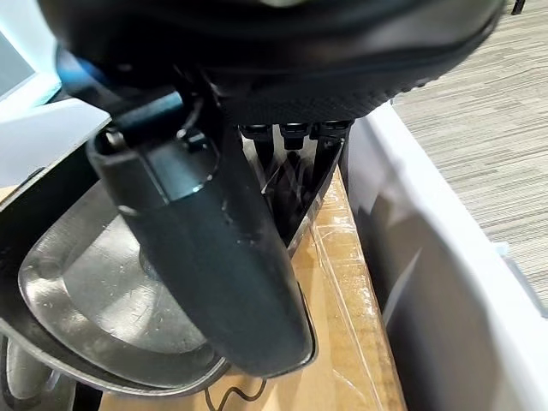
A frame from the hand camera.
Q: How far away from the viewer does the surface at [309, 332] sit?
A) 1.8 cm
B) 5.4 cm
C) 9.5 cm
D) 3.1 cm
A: C) 9.5 cm
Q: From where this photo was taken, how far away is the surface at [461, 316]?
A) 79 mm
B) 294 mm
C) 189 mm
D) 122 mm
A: D) 122 mm
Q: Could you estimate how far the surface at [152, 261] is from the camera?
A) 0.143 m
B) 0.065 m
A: B) 0.065 m
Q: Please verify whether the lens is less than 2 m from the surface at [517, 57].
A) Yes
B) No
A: A) Yes
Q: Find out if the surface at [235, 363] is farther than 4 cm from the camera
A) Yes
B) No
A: A) Yes
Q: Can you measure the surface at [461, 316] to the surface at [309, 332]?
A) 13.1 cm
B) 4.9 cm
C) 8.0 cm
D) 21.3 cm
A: C) 8.0 cm
